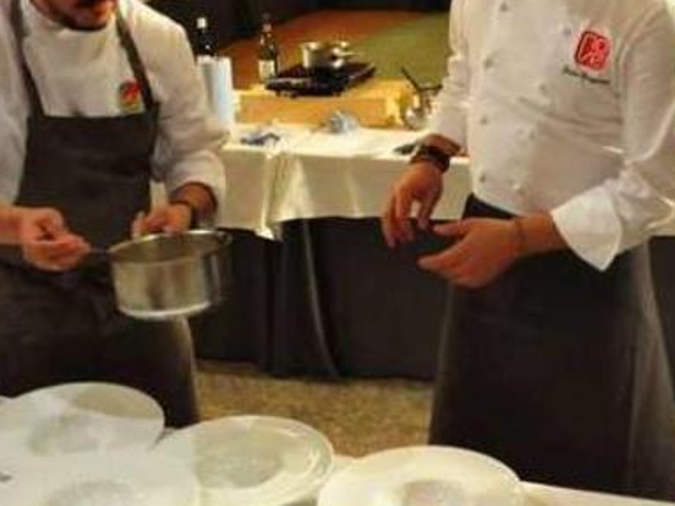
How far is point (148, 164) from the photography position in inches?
79.3

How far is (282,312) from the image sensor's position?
361cm

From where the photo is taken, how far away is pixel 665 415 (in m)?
1.98

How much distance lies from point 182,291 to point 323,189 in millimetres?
1816

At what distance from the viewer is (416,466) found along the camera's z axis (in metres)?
1.51

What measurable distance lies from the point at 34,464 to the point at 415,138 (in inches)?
85.9

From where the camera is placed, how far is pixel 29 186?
1.89 meters

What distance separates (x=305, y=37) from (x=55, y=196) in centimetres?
700

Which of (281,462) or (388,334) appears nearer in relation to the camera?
(281,462)

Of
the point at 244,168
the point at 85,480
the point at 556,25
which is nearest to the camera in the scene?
the point at 85,480

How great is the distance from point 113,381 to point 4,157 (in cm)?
39

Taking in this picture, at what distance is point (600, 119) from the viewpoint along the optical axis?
71.5 inches

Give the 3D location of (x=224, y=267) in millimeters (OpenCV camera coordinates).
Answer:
(-153, 19, 1705)

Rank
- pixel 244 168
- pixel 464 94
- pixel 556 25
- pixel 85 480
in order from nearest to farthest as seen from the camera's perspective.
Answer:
pixel 85 480 → pixel 556 25 → pixel 464 94 → pixel 244 168

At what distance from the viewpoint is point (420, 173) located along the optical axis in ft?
6.76

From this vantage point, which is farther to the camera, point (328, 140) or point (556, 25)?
point (328, 140)

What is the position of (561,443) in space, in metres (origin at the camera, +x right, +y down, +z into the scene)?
(0.35, 0.30, 1.95)

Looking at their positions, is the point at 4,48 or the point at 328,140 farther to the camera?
the point at 328,140

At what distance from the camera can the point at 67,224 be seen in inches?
76.2

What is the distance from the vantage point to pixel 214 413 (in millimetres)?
3431

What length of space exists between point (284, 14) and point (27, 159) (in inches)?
302

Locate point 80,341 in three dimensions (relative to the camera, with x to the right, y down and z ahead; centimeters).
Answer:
(-39, 13, 194)

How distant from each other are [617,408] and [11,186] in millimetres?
981
